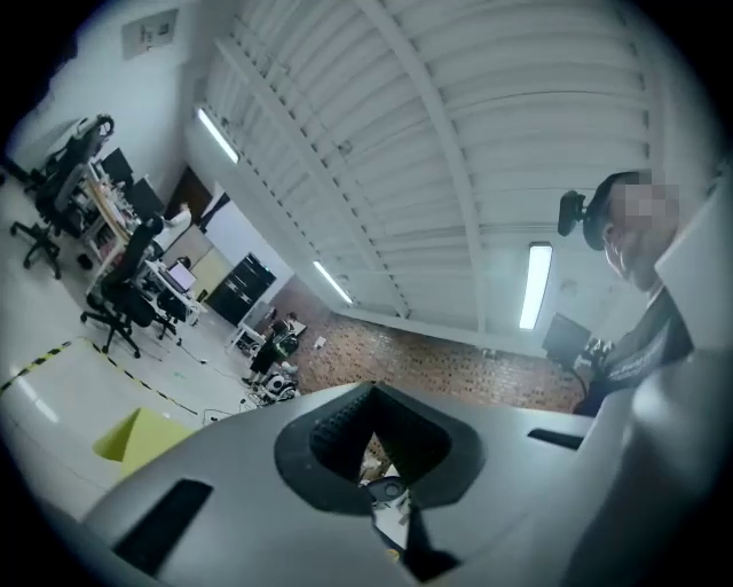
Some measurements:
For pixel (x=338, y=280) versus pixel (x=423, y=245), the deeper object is pixel (x=338, y=280).
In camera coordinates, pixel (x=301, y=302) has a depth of 6.35 m.
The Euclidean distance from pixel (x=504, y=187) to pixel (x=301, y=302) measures 6.56 m.
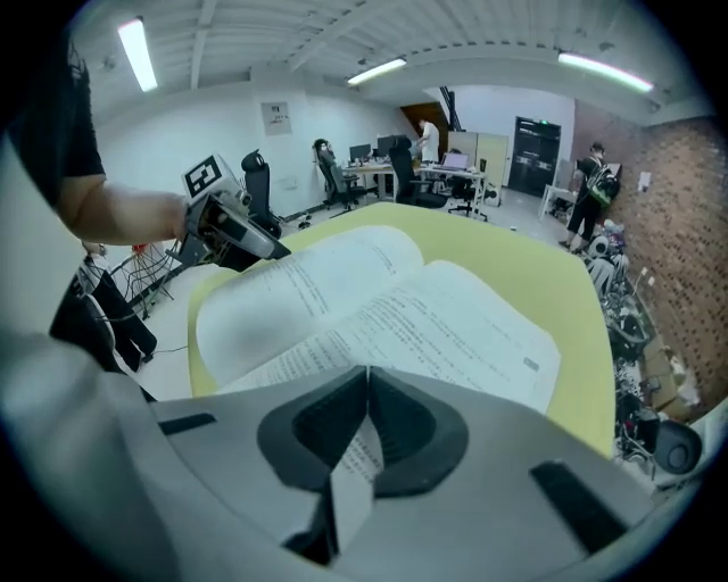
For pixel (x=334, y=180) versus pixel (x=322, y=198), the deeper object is pixel (x=322, y=198).
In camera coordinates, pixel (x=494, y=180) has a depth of 3.82 m.
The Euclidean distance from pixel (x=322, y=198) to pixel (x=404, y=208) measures 3.56 m.
